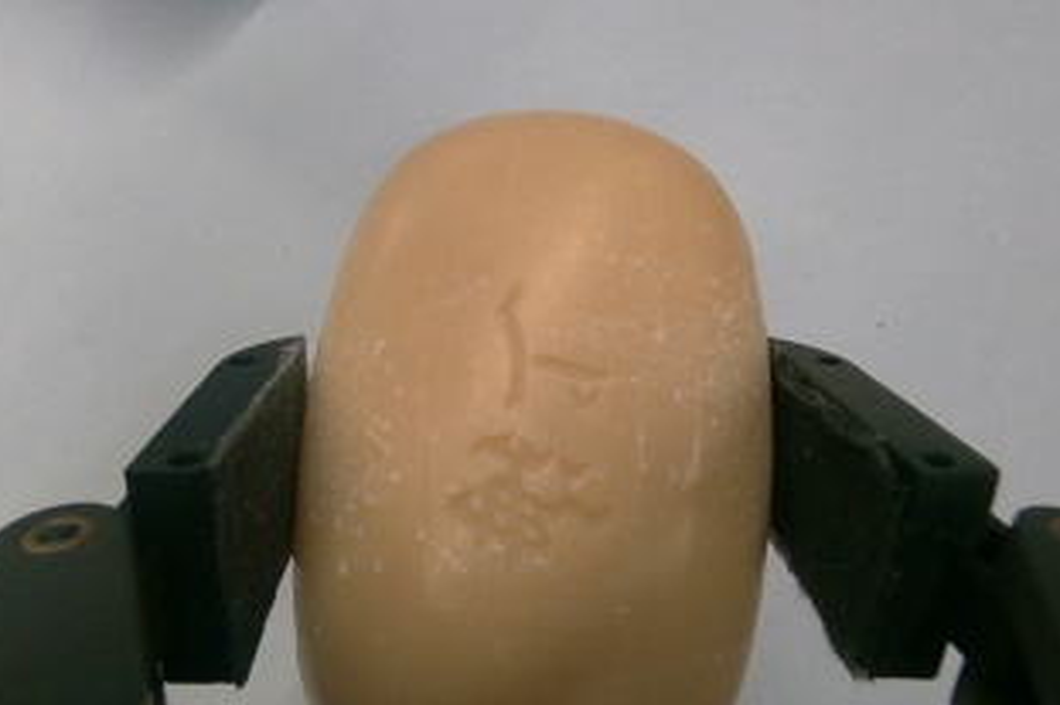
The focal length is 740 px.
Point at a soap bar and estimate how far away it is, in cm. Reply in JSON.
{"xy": [536, 447], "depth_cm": 8.0}
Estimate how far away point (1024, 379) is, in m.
0.174
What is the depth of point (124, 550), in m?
0.070
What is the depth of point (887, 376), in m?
0.175
